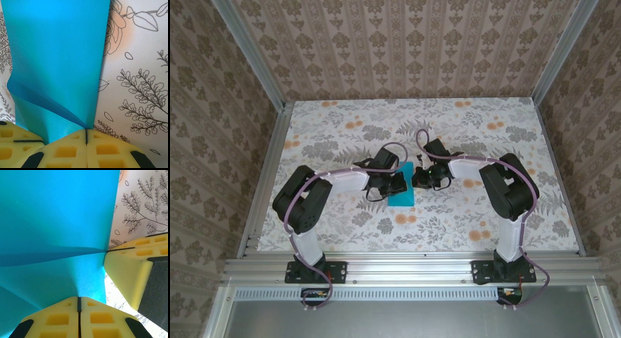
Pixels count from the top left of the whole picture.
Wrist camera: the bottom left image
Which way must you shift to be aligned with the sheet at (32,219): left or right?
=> Left.
